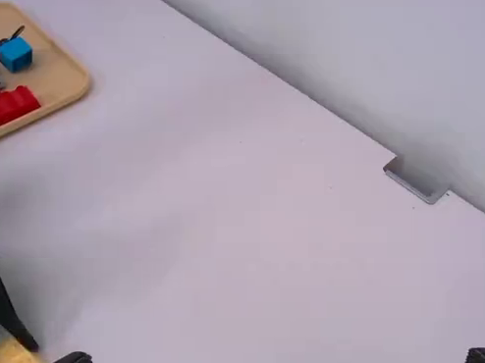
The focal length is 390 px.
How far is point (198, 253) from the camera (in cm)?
35.3
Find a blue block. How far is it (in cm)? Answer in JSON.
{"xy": [14, 52], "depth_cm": 46.2}
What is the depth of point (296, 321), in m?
0.32
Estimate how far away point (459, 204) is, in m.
0.39
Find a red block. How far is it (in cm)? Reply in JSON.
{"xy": [3, 108], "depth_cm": 42.0}
